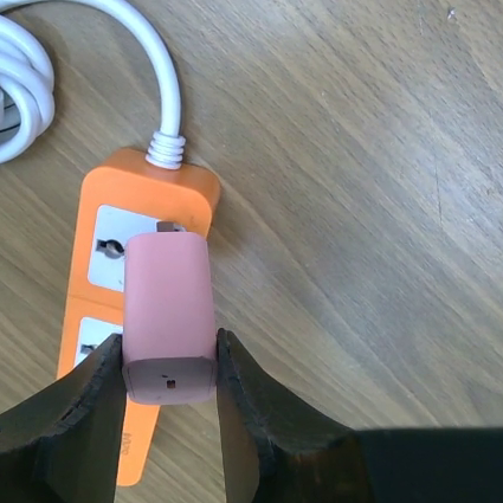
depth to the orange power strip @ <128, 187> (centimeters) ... 16.6
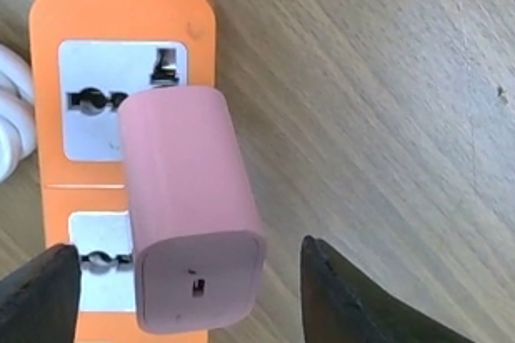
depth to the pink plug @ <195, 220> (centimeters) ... 13.8
